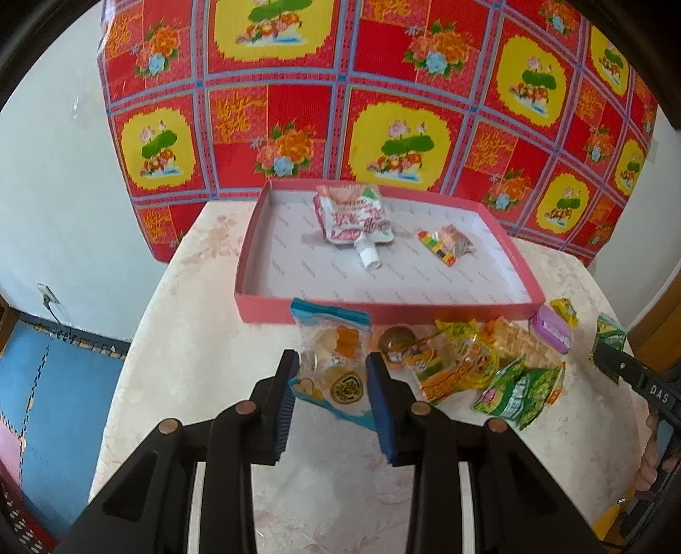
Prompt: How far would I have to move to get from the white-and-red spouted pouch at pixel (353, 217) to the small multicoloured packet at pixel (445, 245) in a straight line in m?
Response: 0.104 meters

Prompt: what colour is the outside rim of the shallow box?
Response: the rim of the box is pinkish red.

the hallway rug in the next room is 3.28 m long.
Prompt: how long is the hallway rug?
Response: 3.28 m

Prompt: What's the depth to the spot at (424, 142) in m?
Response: 0.254 meters

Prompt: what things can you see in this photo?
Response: there's a shallow box, a spouted pouch, several snack packets, a round table, a patterned plastic sheet, black grippers and part of a hand.

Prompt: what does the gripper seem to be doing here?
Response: it looks like it's picking up packaged snacks and putting them in a shallow box.

